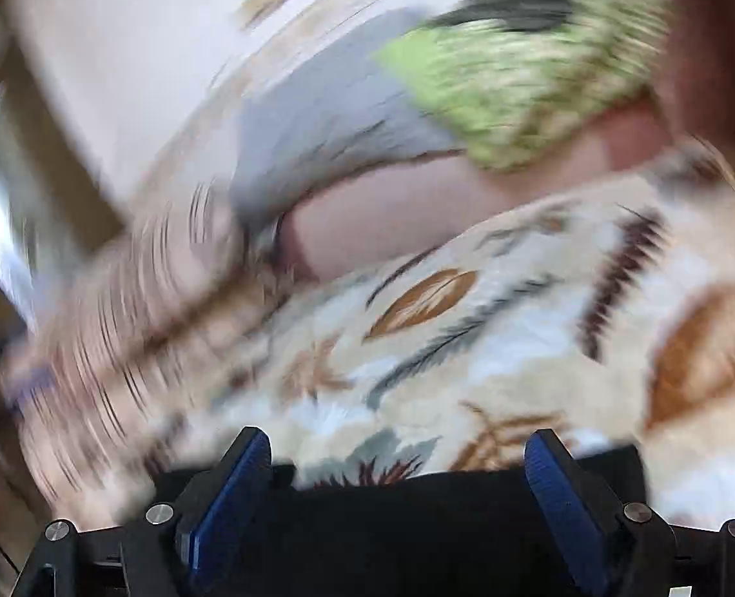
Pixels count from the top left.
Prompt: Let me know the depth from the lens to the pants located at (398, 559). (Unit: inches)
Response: ~8.1 in

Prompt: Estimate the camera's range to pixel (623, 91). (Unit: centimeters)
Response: ~42.7 cm

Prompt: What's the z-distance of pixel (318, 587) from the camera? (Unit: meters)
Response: ~0.214 m

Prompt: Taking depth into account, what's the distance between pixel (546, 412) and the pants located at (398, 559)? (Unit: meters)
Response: ~0.141 m

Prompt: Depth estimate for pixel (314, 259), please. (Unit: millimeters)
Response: ~851 mm

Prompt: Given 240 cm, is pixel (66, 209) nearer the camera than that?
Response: yes

